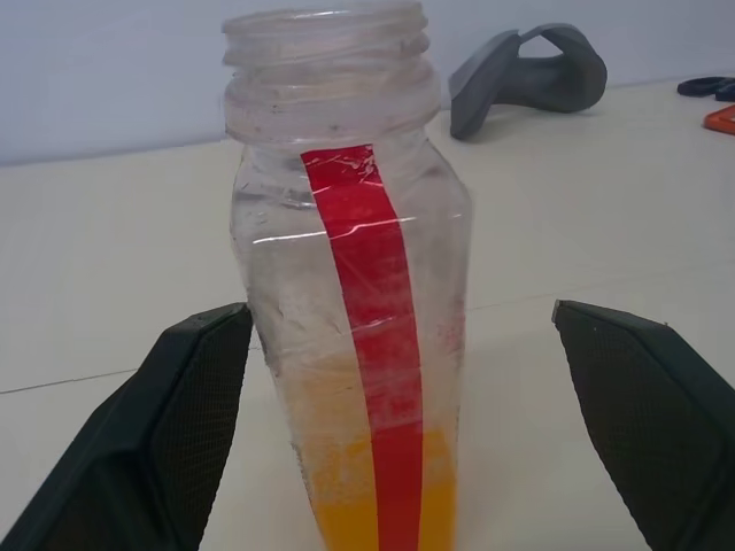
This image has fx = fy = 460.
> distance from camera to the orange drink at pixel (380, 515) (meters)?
Approx. 0.108 m
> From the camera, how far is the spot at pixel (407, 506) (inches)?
Approx. 4.3 in
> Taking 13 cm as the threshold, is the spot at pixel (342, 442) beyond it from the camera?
Nope
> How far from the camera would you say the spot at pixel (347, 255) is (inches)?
Approx. 3.2 in
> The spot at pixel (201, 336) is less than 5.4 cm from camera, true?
Nope
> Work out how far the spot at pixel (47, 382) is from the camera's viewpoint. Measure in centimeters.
Approx. 23.3 cm
